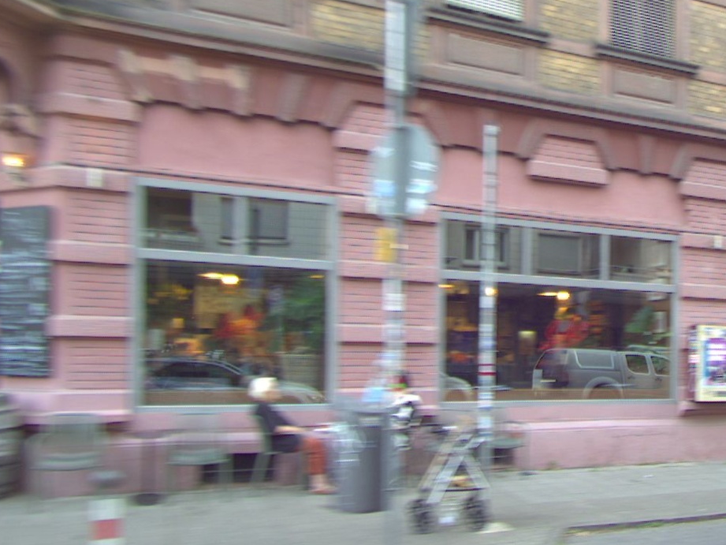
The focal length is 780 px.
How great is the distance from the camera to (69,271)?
830 cm

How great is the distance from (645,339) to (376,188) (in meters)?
6.70

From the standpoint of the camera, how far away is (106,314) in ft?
27.4

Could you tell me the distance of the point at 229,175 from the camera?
8788 millimetres

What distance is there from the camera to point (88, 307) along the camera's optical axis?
8.35 m

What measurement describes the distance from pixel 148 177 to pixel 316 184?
167 centimetres

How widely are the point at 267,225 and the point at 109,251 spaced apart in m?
5.38

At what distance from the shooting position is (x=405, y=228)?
30.8ft

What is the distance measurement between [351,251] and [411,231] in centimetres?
84

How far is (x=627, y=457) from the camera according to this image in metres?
9.56

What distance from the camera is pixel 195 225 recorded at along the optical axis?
14.2 meters

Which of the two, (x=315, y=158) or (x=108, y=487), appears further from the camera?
(x=315, y=158)

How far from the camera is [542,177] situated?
32.6 feet

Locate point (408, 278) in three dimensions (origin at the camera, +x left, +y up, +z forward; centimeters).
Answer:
(-56, -7, 927)

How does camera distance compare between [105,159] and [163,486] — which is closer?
[163,486]

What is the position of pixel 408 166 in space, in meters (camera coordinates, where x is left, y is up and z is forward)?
(-0.30, 0.63, 4.96)

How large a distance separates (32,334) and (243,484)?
242cm

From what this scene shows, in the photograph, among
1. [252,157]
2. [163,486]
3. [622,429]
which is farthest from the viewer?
[622,429]

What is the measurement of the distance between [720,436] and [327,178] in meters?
6.36

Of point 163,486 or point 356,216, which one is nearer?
point 163,486

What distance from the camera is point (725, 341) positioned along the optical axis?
395 inches

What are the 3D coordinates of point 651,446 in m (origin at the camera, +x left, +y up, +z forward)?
(-3.87, -2.24, 9.84)

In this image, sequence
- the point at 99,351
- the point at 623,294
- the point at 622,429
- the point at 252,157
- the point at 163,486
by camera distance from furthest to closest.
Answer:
the point at 623,294
the point at 622,429
the point at 252,157
the point at 99,351
the point at 163,486
